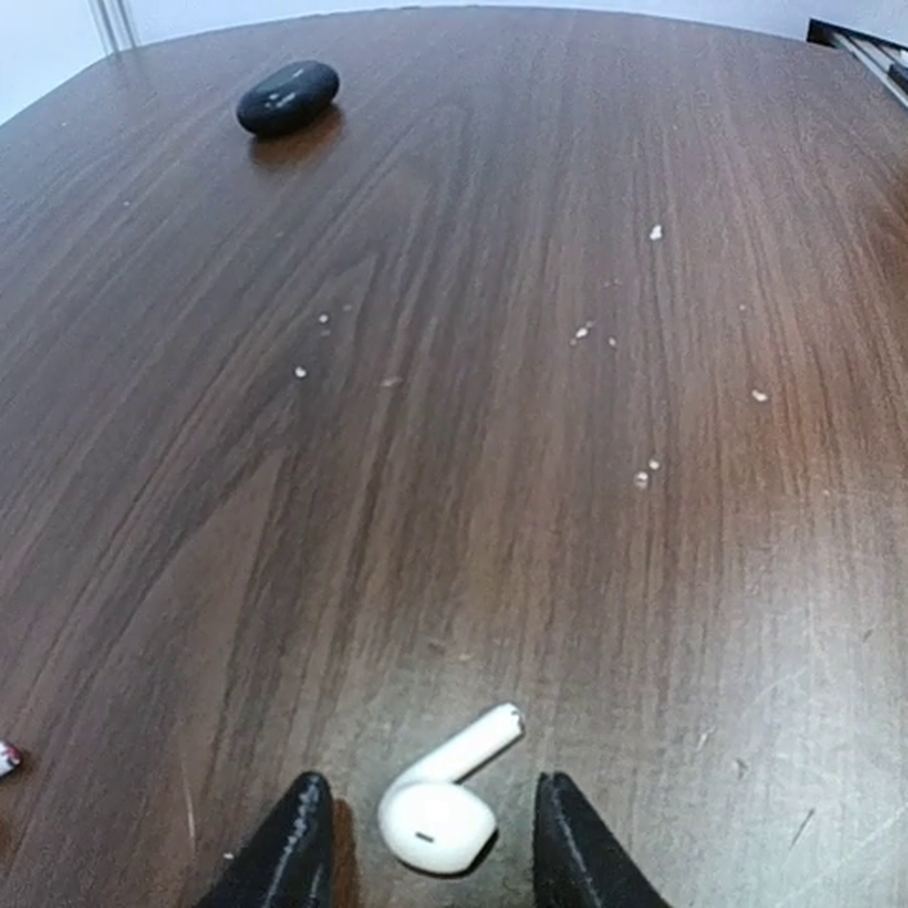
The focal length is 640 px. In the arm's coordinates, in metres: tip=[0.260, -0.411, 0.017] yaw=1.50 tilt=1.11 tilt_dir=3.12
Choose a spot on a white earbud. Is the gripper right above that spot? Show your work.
White earbud: at (437, 823)
Going straight down, the gripper lands at: (434, 803)
Gap right in the picture ≈ 0.001 m
Gap up in the picture ≈ -0.004 m
Picture right, in the arm's axes = (cos(yaw), sin(yaw)) = (cos(1.50), sin(1.50)) = (0.071, 0.997)
Picture up, in the arm's axes = (-sin(yaw), cos(yaw)) = (-0.997, 0.071)
Move = gap right × picture right + gap up × picture up = 0.001 × (0.071, 0.997) + (-0.004) × (-0.997, 0.071) = (0.004, 0.001) m
Goal = tip + move = (0.260, -0.411) + (0.004, 0.001) = (0.264, -0.410) m
Distance to move = √(0.004² + 0.001²) = 0.004 m
Lined up (within 0.02 m)? 0.004 < 0.02, so yes
